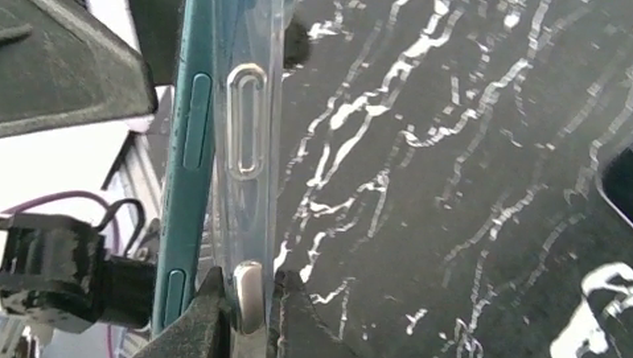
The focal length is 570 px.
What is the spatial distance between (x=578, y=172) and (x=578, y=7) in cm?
8.3

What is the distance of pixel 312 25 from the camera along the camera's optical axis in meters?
0.469

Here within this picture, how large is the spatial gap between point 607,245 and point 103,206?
0.660 metres

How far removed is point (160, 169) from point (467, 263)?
1.458 ft

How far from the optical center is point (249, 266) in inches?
4.52

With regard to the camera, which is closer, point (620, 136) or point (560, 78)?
point (620, 136)

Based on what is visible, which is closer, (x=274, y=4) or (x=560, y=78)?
(x=274, y=4)

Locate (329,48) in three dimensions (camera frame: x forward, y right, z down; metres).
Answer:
(0.436, 0.009, -0.097)

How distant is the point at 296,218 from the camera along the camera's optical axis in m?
0.401

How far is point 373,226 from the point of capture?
0.339 metres

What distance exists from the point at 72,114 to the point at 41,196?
660 mm

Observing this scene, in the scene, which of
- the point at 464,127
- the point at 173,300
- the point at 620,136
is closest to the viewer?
the point at 173,300

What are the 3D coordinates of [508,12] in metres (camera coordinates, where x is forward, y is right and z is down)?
(0.310, 0.100, -0.087)

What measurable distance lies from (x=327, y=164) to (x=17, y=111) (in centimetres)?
26.3

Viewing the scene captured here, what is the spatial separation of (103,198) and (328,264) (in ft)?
1.609

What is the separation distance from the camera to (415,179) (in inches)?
12.77

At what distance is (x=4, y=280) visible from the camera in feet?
1.349

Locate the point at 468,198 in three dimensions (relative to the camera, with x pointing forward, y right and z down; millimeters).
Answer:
(291, 76, 10)

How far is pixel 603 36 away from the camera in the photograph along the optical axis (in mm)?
263

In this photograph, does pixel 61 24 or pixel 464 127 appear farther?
pixel 464 127

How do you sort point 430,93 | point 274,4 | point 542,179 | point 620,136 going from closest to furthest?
1. point 274,4
2. point 620,136
3. point 542,179
4. point 430,93

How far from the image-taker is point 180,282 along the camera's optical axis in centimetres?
12.1

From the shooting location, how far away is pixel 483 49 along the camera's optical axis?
0.316 meters
